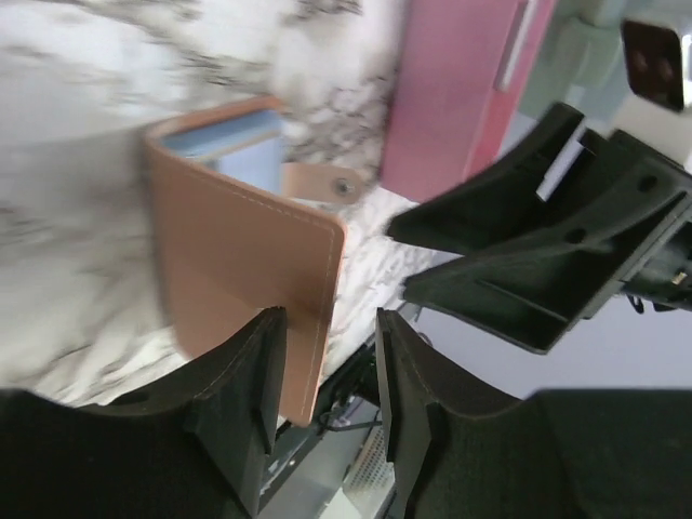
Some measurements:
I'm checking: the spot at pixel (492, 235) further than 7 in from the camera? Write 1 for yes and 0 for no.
1
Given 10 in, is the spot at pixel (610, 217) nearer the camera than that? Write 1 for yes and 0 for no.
1
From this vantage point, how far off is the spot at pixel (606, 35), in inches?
15.6 in
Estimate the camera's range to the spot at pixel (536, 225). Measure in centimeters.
24.2 cm
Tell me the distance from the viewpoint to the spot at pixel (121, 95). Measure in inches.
5.4 in
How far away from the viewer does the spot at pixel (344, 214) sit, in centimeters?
34.7 cm
